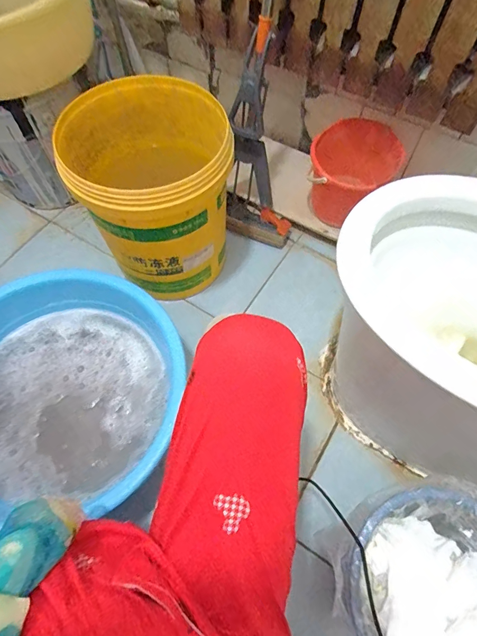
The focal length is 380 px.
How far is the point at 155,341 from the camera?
0.750 meters

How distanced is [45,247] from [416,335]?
920 millimetres

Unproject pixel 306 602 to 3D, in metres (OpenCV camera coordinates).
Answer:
(0.113, 0.469, 0.623)

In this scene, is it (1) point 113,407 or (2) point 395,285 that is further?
(1) point 113,407

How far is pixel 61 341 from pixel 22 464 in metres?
0.230

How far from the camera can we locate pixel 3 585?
0.883 ft

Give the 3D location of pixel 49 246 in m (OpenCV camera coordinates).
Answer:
(-0.500, -0.190, 0.998)

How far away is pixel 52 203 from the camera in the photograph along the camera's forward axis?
1026 millimetres

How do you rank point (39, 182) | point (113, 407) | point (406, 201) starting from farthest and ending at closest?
point (39, 182) > point (113, 407) > point (406, 201)

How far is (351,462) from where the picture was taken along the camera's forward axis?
0.740m

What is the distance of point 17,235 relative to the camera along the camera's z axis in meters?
1.100

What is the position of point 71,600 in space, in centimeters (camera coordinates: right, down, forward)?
(-12.5, 21.1, 28.2)

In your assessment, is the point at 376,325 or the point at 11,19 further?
the point at 11,19

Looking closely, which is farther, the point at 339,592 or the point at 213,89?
the point at 213,89

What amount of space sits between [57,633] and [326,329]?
749 millimetres

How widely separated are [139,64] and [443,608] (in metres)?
1.335

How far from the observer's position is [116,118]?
0.731 meters

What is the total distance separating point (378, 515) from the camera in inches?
19.88

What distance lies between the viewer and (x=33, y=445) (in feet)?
2.177

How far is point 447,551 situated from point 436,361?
28.3 cm

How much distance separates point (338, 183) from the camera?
90.0cm

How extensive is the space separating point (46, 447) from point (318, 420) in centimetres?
51.2

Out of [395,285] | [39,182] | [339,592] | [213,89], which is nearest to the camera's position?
[339,592]
